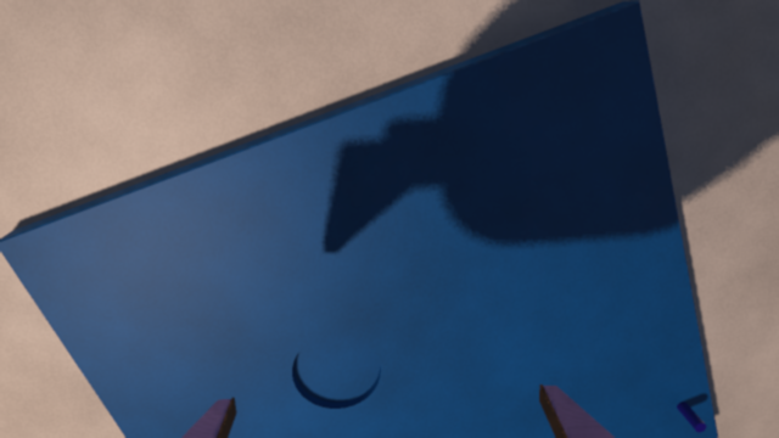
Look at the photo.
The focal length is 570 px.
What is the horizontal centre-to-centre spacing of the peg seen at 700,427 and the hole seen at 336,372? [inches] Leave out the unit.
5
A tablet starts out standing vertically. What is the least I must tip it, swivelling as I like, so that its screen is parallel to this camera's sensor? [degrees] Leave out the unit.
70
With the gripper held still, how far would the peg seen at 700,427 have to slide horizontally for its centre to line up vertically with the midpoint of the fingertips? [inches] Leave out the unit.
5
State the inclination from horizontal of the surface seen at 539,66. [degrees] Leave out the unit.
0
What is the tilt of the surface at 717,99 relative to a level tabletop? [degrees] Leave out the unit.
0
